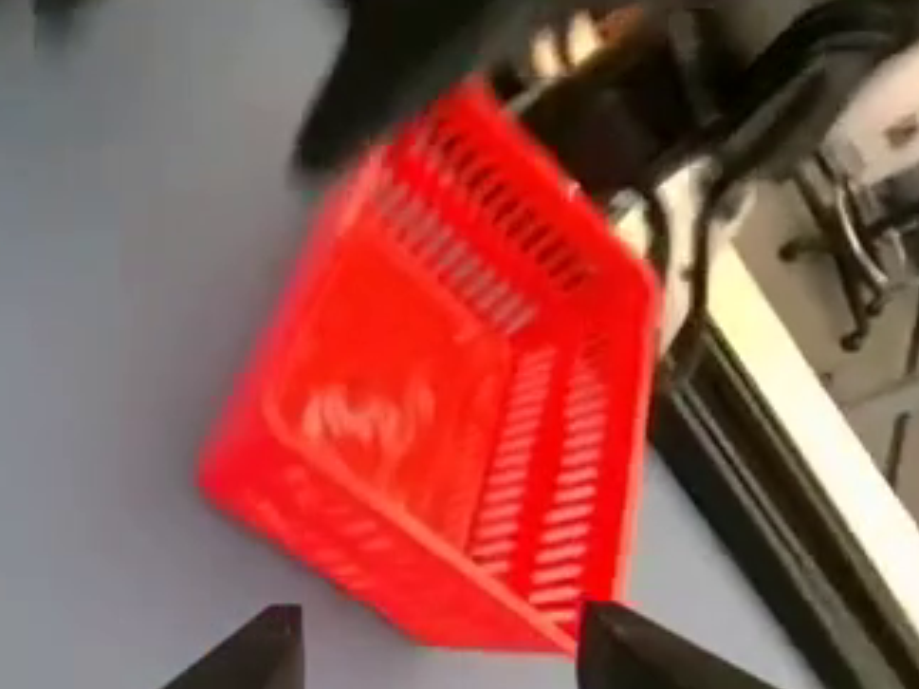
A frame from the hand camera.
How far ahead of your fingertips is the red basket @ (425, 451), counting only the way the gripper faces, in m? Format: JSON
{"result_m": 0.185}
